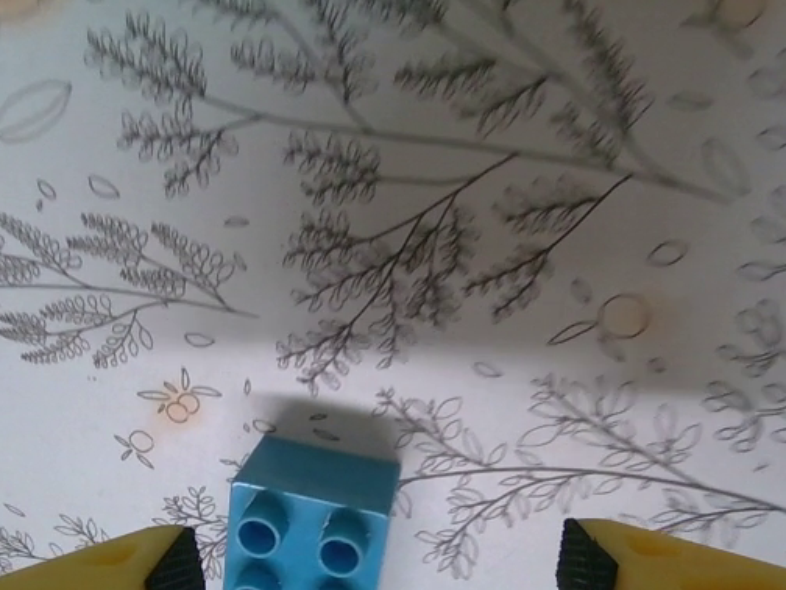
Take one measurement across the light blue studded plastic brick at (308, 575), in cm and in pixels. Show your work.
Real size ≈ 3.1 cm
Edge pixels: (224, 560), (376, 588)
Apparent size = √((376 - 224)² + (588 - 560)²) = 155 px
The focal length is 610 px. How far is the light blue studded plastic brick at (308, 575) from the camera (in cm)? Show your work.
Depth = focal length × real size / apparent size = 610 × 3.1 / 155 = 12.2 cm
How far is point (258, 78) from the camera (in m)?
0.114
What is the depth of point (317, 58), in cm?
11.1
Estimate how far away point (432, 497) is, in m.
0.133
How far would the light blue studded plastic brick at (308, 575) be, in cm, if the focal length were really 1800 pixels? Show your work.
Depth = focal length × real size / apparent size = 1800 × 3.1 / 155 = 36.0 cm
